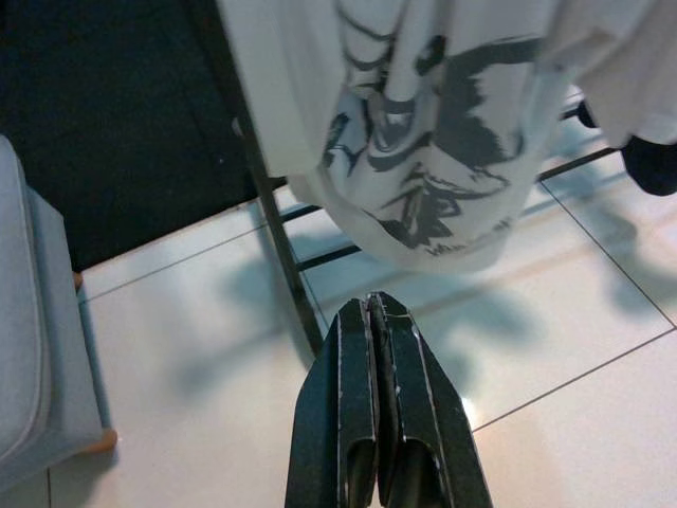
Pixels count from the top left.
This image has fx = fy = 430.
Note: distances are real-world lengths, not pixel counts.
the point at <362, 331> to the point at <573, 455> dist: 78.4 cm
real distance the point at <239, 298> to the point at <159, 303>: 17.5 cm
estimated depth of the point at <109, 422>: 80.1 cm
